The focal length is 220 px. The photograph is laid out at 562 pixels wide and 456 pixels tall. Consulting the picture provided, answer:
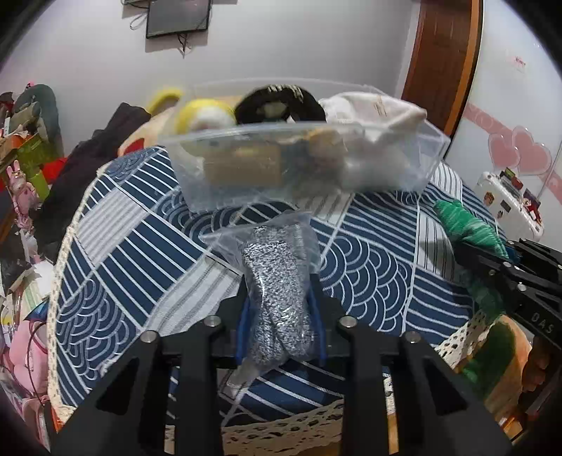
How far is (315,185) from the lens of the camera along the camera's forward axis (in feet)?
0.586

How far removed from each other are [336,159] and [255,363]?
148mm

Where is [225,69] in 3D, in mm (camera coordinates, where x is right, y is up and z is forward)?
(-380, 1064, 1144)

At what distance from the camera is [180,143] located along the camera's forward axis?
11.8 cm

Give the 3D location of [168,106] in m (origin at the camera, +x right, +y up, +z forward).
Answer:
(-0.765, 0.814, 1.151)

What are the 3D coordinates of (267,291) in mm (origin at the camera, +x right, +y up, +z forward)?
(-7, -30, 97)

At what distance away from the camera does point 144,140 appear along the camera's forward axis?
44.3cm

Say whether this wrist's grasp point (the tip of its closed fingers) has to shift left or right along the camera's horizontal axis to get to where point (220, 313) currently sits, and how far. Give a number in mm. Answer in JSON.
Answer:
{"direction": "left", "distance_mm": 26}

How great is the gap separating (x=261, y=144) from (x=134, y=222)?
0.419 ft

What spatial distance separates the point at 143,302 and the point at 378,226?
0.194 m

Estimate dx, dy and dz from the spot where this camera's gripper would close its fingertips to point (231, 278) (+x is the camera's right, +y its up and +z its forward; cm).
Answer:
(-3.3, 0.0, 0.6)

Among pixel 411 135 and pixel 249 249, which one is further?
pixel 411 135

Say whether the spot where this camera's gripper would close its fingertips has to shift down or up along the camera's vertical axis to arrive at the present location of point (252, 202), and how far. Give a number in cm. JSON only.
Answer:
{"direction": "up", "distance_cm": 5.5}

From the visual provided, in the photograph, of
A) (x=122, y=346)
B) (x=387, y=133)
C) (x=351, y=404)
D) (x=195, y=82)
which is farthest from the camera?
(x=195, y=82)

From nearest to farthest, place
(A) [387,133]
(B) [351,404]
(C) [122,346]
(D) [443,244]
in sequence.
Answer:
(B) [351,404], (C) [122,346], (A) [387,133], (D) [443,244]

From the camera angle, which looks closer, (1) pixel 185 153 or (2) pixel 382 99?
(1) pixel 185 153

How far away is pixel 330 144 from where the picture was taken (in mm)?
146

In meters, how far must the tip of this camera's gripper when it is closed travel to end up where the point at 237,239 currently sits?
0.047

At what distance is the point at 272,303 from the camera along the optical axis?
0.309 ft

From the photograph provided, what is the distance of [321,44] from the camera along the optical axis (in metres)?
1.198

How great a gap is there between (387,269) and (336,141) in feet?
0.336

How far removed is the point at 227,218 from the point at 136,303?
0.319 feet

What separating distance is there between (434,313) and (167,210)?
9.15 inches

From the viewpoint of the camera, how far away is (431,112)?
56.02 inches

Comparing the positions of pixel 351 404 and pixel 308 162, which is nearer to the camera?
pixel 351 404

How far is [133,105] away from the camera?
1024mm

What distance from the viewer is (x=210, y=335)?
6.9cm
